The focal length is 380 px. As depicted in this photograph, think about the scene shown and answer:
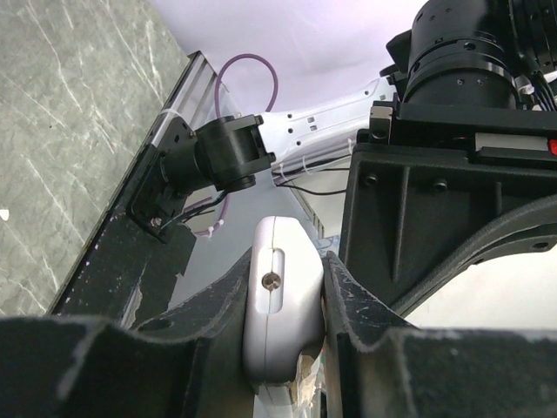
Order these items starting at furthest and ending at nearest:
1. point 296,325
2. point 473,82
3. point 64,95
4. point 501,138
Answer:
point 64,95
point 473,82
point 501,138
point 296,325

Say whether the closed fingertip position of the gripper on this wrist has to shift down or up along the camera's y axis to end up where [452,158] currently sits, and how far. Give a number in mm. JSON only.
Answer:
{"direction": "up", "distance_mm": 39}

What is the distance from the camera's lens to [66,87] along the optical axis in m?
0.424

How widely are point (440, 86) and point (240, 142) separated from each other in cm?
29.6

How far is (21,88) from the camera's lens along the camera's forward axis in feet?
1.238

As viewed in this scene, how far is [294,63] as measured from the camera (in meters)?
0.693

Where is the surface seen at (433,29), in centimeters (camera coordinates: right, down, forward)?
(8.6, -10.0, 20.1)

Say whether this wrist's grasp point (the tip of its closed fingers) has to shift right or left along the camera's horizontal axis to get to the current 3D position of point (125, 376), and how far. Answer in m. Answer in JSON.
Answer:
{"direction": "left", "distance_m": 0.021}

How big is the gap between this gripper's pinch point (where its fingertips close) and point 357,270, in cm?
2.6

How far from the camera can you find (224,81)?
73.9cm

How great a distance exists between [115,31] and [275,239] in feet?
1.721

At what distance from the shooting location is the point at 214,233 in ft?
1.936

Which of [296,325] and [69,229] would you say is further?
[69,229]

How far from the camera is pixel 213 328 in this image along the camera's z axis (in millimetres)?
75

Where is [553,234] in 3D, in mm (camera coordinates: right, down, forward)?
(125, 12, 159)

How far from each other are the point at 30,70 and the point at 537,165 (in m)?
0.445

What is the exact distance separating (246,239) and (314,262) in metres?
0.575

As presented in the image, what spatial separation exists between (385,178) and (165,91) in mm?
502

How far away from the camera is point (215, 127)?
0.445m

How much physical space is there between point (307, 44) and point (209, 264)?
41.6 cm

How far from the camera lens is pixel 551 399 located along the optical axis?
0.031 m

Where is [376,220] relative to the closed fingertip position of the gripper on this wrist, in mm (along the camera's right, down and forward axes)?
(35, -13, 7)

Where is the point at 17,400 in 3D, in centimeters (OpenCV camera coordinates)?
(-2.1, 1.5, 3.1)

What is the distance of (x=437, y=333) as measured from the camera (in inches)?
1.43

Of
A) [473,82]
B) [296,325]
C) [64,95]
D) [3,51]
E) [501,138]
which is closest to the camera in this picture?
[296,325]

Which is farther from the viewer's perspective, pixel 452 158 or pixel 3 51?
pixel 3 51
